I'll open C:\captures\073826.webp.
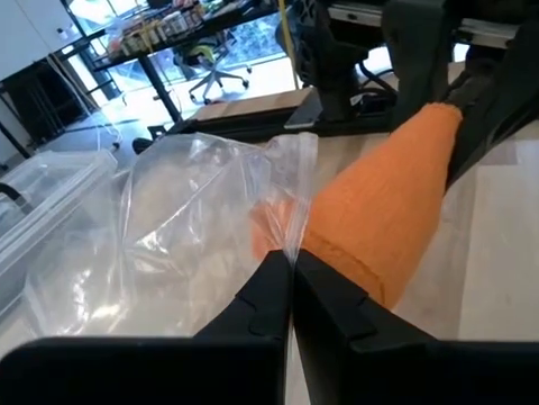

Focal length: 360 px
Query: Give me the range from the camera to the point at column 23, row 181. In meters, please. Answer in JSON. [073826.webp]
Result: {"value_m": 0.37}
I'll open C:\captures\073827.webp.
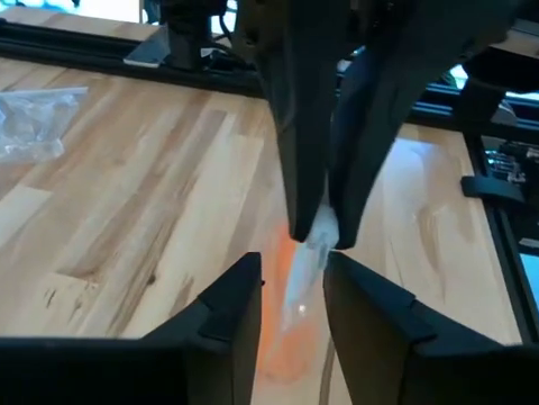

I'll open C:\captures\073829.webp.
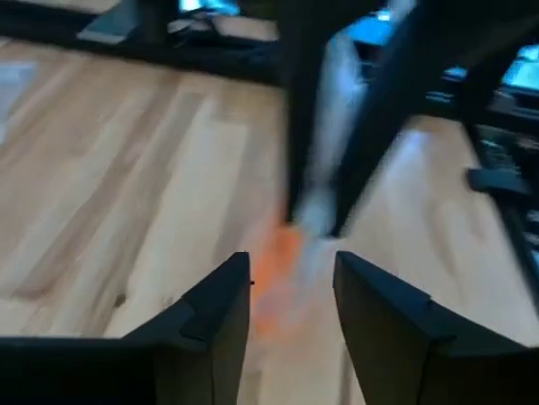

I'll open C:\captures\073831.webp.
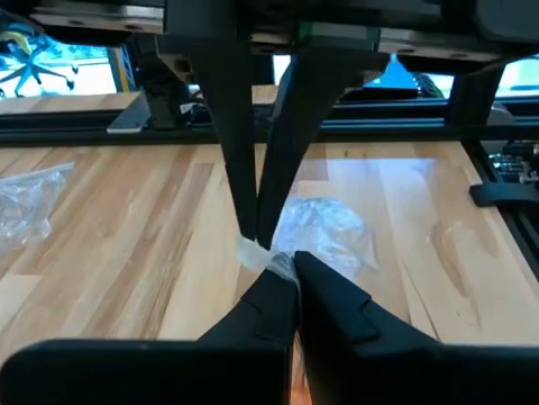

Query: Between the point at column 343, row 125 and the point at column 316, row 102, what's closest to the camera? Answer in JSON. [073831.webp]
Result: {"value": "point at column 316, row 102"}
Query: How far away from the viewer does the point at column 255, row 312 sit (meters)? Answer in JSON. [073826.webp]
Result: {"value_m": 0.07}
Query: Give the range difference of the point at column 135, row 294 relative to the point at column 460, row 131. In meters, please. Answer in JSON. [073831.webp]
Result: {"value_m": -0.13}
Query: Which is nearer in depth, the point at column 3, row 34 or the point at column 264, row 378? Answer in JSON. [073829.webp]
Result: {"value": "point at column 264, row 378"}
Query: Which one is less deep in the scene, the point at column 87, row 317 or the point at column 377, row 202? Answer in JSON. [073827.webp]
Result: {"value": "point at column 87, row 317"}
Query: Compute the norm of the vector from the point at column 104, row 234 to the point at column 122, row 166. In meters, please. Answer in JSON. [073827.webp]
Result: {"value_m": 0.09}
